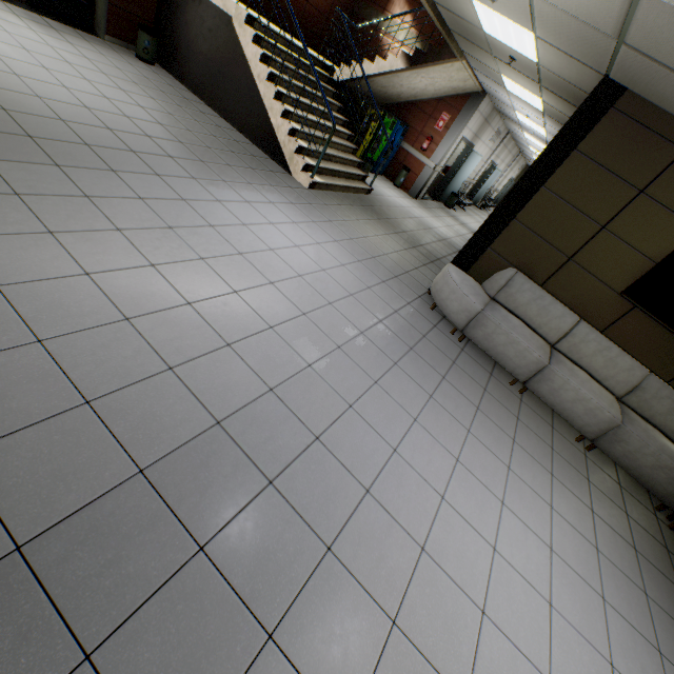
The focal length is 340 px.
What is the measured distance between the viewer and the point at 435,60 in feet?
24.6

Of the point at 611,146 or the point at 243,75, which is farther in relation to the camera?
the point at 243,75

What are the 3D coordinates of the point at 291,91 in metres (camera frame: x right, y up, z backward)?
(-0.92, 4.92, -6.75)

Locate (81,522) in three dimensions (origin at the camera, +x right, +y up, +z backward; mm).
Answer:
(-1133, -825, -1495)

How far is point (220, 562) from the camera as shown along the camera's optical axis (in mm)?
1643

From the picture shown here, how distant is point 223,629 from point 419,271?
18.9 feet

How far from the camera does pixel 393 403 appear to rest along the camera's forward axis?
315cm

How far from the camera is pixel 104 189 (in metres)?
3.29

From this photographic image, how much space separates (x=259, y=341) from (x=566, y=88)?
6062 mm

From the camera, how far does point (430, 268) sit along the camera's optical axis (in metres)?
6.71

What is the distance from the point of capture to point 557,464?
151 inches

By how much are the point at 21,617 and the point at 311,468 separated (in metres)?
1.42

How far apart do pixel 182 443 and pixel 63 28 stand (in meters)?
8.28

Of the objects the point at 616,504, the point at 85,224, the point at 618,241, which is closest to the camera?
the point at 85,224

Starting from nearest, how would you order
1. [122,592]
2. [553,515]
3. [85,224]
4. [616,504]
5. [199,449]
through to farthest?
1. [122,592]
2. [199,449]
3. [85,224]
4. [553,515]
5. [616,504]

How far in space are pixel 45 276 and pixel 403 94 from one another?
10571 mm

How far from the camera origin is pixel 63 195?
2.93m

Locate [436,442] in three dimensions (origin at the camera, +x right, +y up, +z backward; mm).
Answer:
(905, -962, -3064)

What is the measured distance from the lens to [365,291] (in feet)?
14.9

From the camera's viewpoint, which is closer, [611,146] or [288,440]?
[288,440]

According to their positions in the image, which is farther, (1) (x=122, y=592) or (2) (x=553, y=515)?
(2) (x=553, y=515)

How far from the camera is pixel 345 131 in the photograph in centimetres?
805

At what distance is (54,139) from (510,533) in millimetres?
5660
